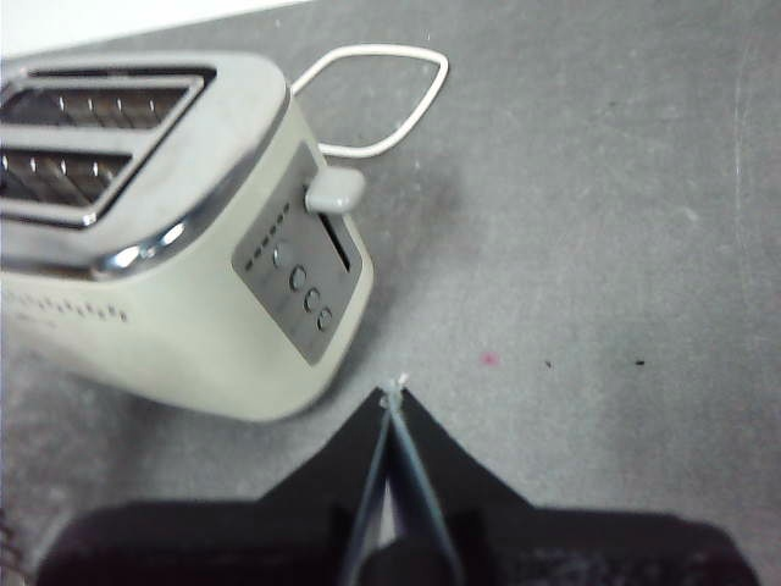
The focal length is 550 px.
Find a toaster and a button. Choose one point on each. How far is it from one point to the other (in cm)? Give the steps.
Toaster: at (188, 263), depth ≈ 23.7 cm
Button: at (299, 275), depth ≈ 30.0 cm
Gap in the image plane ≈ 3.6 cm
Depth gap = 30.0 - 23.7 = 6.3 cm
Total distance = √(gap in the image plane² + depth gap²) = √(3.6² + 6.3²) = 7.3 cm
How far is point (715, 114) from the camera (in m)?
0.430
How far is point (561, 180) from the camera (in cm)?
43.2
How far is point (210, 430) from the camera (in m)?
0.382
